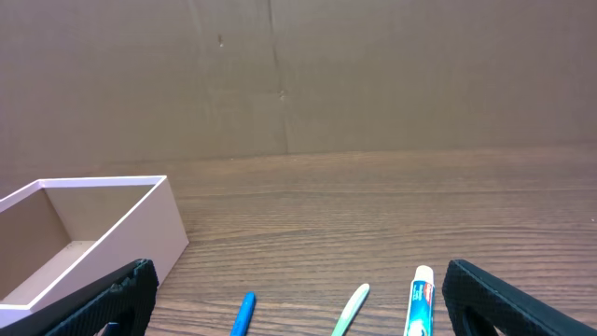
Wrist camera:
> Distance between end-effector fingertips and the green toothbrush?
22.5 centimetres
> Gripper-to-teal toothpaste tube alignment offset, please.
10.6 centimetres to the right and 15.3 centimetres down
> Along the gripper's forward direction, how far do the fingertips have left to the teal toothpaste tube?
11.1 centimetres
